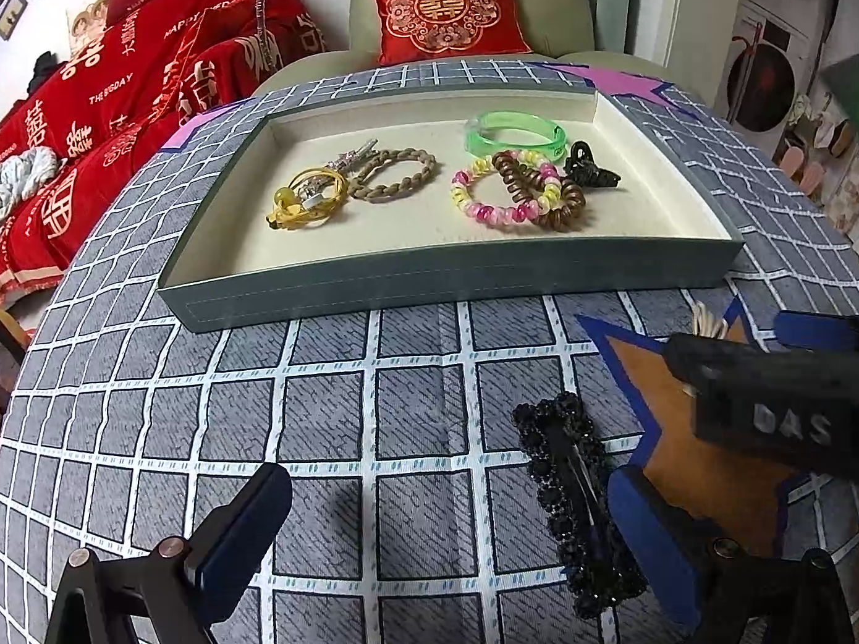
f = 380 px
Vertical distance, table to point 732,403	0.052 m.
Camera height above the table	0.130 m.
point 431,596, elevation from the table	0.000 m.
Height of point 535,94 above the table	0.026 m.
